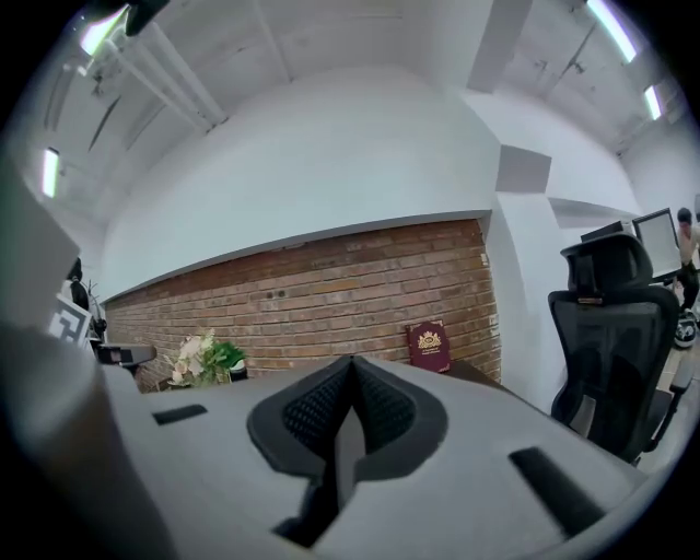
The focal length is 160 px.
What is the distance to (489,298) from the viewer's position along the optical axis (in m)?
0.678

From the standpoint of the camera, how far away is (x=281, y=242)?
71.4 centimetres

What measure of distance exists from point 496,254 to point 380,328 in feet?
2.167

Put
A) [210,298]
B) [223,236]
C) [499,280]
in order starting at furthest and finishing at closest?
[210,298]
[223,236]
[499,280]

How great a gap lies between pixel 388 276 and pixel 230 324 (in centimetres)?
91.5

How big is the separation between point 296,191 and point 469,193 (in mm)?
798

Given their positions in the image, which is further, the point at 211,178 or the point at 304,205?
the point at 211,178

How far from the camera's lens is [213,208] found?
29.70 inches

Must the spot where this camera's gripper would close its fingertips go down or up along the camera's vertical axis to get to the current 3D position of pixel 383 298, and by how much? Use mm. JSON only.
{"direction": "down", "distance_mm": 55}

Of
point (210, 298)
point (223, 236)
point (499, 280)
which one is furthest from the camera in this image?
point (210, 298)

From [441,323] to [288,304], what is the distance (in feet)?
2.349

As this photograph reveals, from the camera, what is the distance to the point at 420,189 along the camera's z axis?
2.102 feet

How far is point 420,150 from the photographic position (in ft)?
2.176

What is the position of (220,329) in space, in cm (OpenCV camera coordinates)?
(-78.7, 33.1, 80.3)

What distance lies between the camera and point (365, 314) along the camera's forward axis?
0.736 m

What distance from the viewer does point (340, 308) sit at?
751mm

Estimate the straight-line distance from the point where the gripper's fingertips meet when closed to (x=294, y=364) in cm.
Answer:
79.2

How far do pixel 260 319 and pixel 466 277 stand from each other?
1.061 metres

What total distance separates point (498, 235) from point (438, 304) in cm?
43.5

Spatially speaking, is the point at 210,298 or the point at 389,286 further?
the point at 210,298

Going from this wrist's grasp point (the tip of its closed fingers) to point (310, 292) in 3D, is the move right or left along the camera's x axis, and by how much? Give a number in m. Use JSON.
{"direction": "left", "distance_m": 0.197}

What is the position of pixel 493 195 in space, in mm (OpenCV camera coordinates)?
(649, -364, 575)

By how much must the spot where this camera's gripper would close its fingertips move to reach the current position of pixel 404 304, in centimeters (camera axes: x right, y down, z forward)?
(24.2, 8.5, 61.7)

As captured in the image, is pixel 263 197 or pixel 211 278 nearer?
pixel 263 197

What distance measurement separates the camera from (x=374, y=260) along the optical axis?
0.766m

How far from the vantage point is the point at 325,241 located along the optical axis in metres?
0.806

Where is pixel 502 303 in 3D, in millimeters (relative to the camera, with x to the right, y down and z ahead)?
(714, 139, 618)
